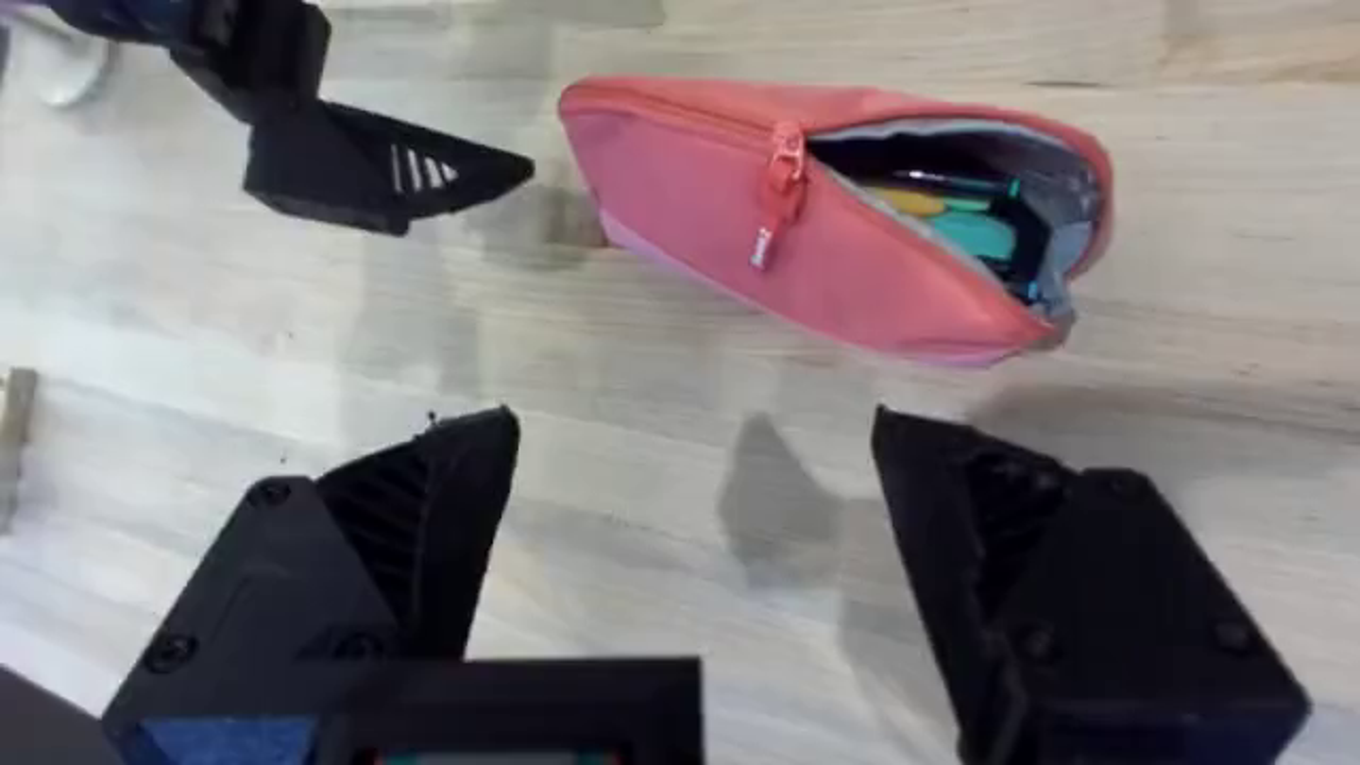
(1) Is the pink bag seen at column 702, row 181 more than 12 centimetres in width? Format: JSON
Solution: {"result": false}
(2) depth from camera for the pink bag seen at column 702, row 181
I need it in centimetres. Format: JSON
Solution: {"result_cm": 31.2}
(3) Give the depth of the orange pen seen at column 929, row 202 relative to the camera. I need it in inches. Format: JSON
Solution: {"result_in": 12.5}
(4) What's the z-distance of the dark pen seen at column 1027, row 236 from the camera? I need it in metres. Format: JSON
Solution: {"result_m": 0.306}
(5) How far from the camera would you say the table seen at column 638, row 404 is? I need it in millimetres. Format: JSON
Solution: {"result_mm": 395}
